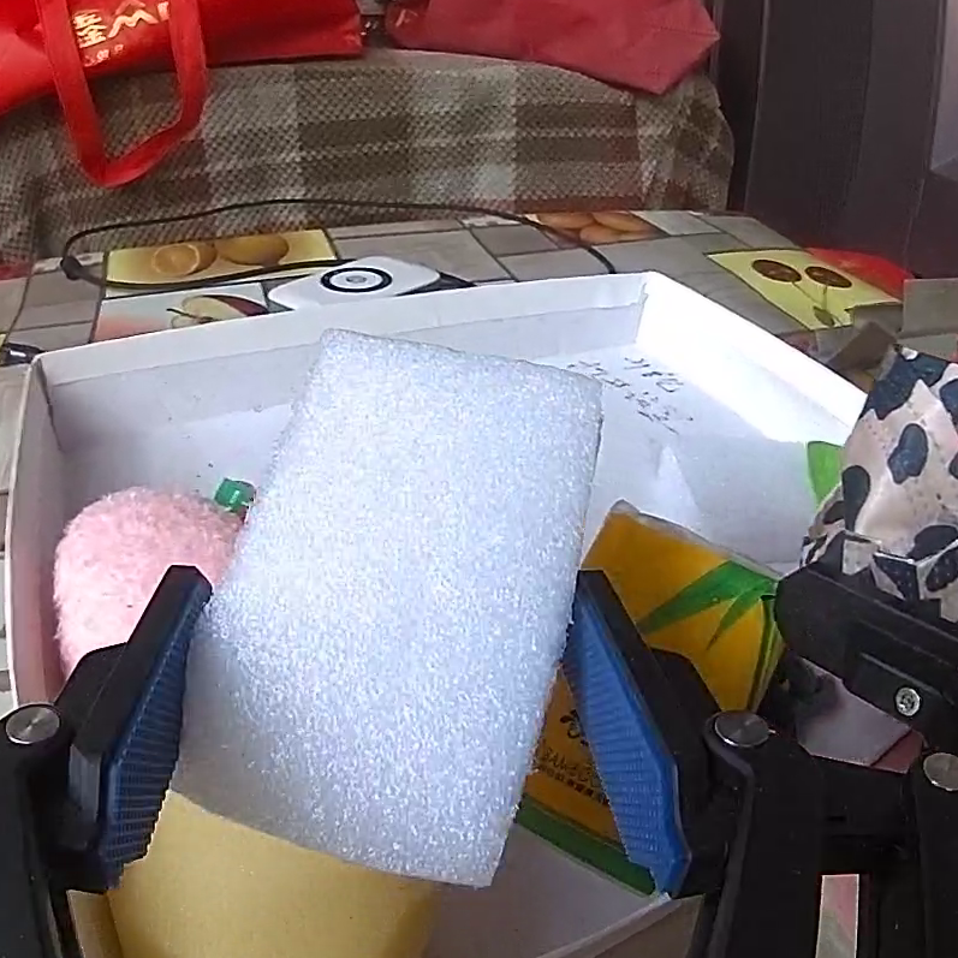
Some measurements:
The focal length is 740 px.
To get the pink puff out of the picture by the longest sideways route, do I slide it right or left? Return JSON. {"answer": "right"}
Turn the picture a quarter turn clockwise: would the foam block at (382, 632) be below or above the pink puff? Return JSON. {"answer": "below"}
If an editor dragged the two together until they overlapped, respecting occlusion by depth, which of the yellow tissue pack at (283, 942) or the pink puff would get covered? Return JSON. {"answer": "the pink puff"}
Suppose the yellow tissue pack gets bumped leftward in the photo. Does that move it toward the centre? Return JSON. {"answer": "no"}
